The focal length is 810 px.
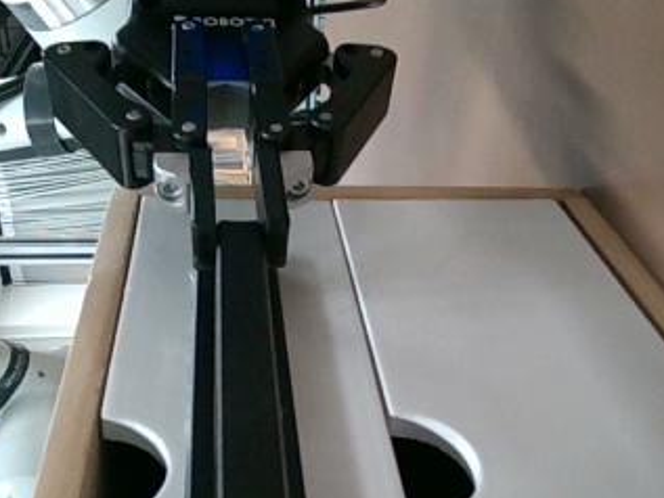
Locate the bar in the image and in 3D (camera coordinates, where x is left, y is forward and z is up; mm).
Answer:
[244,425], at (20, 177, -39)

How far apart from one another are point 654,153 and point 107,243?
0.206 metres

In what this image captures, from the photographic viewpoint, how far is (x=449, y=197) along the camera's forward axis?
350mm

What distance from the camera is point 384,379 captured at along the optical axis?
0.240m

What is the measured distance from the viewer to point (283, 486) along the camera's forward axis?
0.163 metres

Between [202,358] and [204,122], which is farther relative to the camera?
[204,122]

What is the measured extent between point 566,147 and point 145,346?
233 millimetres

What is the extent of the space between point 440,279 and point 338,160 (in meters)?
0.056

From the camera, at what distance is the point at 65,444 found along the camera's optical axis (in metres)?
0.207

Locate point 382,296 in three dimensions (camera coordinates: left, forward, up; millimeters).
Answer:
(-17, 279, -17)

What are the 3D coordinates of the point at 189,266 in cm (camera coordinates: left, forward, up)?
(5.0, 28.6, -0.7)

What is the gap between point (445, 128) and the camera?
59.9 centimetres

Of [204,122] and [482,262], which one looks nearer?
[204,122]

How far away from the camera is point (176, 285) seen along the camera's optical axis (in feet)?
0.902

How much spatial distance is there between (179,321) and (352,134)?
3.74 inches

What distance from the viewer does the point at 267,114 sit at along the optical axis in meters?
0.273

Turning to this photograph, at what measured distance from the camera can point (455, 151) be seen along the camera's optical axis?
1.861 feet

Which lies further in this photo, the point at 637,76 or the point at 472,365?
the point at 637,76
